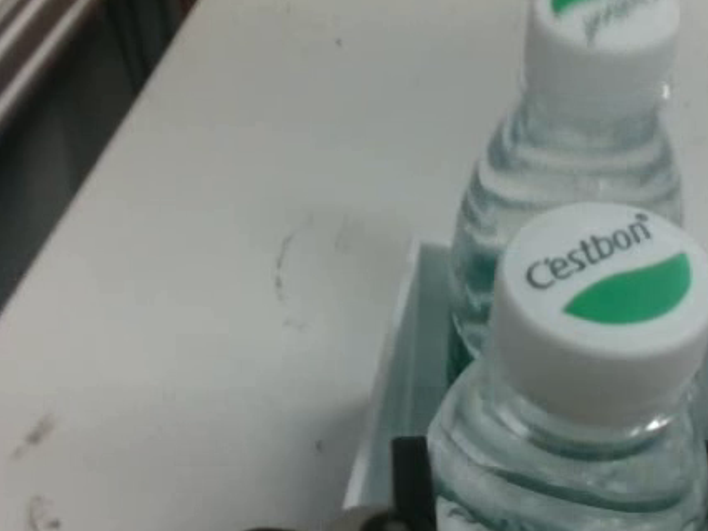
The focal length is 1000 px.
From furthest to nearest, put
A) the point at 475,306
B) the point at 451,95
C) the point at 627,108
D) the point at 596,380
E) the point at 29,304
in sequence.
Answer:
the point at 451,95 > the point at 29,304 > the point at 475,306 > the point at 627,108 > the point at 596,380

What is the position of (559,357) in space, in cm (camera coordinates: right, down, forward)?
(3.0, 1.3, 14.3)

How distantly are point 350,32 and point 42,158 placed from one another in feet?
1.24

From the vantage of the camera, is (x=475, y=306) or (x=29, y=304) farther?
(x=29, y=304)

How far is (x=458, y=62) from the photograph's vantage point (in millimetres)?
536

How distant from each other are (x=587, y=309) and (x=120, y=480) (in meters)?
0.26

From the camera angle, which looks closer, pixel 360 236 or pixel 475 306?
pixel 475 306

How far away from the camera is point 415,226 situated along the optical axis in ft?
1.48

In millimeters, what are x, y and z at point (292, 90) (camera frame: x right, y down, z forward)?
(-32, -91, 525)

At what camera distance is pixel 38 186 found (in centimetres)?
83.9

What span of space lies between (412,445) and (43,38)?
0.62 meters

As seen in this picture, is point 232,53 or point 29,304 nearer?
point 29,304

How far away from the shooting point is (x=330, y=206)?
46.1 cm

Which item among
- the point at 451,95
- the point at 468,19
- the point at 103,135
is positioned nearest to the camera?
the point at 451,95

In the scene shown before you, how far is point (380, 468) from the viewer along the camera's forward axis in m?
0.29

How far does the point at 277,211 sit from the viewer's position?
46.1 centimetres

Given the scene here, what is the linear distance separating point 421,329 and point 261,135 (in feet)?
0.63

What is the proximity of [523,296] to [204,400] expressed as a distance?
0.26 meters

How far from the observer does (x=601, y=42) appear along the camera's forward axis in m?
0.20

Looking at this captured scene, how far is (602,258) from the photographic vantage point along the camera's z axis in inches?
5.97

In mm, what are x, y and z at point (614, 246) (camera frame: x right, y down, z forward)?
(40, -3, 153)

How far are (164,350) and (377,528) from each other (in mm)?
283

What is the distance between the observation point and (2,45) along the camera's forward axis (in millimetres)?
668
